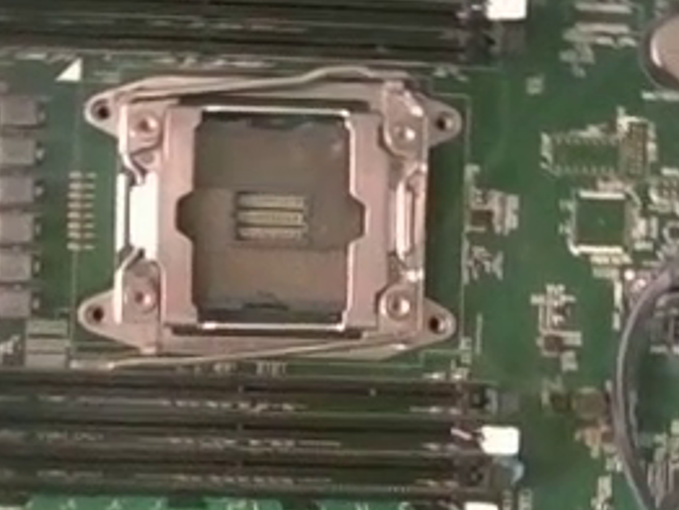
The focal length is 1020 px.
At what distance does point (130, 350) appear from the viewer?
0.280 m

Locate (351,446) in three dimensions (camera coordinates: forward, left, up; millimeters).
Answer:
(285, -3, -54)

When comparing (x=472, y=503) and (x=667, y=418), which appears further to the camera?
(x=667, y=418)

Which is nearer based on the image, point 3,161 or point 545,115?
point 3,161

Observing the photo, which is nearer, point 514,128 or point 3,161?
point 3,161

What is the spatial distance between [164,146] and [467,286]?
94 mm

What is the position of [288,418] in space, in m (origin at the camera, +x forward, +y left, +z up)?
(0.282, 0.014, -0.045)

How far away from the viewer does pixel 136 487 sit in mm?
277

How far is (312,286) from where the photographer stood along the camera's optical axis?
11.21 inches

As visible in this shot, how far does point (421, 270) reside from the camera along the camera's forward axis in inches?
11.28

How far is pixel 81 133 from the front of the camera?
11.03 inches

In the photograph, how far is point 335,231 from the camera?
286mm

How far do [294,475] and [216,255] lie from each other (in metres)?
0.065

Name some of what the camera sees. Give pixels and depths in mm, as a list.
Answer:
- CPU socket (268, 213): 284 mm

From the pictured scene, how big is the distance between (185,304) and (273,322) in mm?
26

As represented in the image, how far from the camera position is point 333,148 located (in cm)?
28.7

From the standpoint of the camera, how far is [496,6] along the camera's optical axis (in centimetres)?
27.8

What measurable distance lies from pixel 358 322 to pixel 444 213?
0.040 meters
